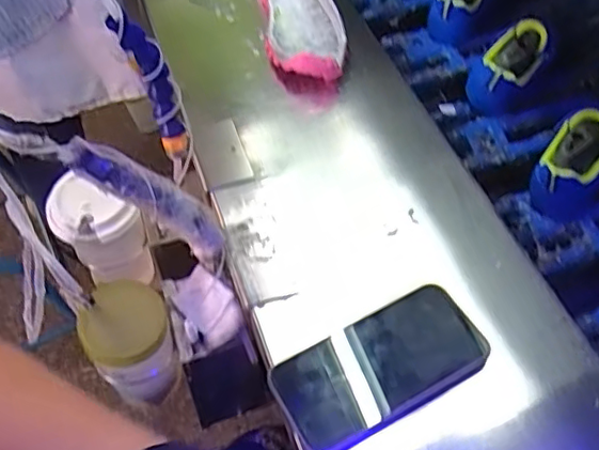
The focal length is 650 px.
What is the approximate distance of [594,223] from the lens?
2.100ft

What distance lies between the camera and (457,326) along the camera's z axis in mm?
514

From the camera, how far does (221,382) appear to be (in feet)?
2.161

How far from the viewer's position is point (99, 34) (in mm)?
884

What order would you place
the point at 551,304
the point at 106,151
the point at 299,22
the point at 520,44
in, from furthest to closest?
the point at 299,22 > the point at 520,44 > the point at 551,304 > the point at 106,151

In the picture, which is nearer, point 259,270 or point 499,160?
point 259,270

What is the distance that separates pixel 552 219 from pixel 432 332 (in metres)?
0.213

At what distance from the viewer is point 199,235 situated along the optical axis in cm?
55.7

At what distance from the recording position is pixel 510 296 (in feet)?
1.818

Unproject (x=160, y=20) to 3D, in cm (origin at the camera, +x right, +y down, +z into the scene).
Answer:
(-24.0, -35.3, 112.0)

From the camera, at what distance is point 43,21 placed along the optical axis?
2.858 ft

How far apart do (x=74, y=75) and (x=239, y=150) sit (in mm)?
420

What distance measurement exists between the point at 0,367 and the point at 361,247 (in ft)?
1.094

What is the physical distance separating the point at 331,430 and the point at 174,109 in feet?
1.102

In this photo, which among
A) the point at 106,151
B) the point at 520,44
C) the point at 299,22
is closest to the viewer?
the point at 106,151

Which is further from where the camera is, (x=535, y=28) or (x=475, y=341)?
(x=535, y=28)

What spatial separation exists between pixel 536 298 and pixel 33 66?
2.439 feet

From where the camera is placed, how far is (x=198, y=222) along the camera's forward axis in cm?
54.5

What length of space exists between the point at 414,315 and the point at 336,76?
0.314m

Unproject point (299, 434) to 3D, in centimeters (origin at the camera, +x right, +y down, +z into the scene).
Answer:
(0.0, 15.3, 47.5)

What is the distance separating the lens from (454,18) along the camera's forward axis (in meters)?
0.798

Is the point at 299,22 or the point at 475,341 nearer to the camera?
the point at 475,341

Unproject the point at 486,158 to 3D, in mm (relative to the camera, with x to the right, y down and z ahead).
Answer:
(206, -73, 707)
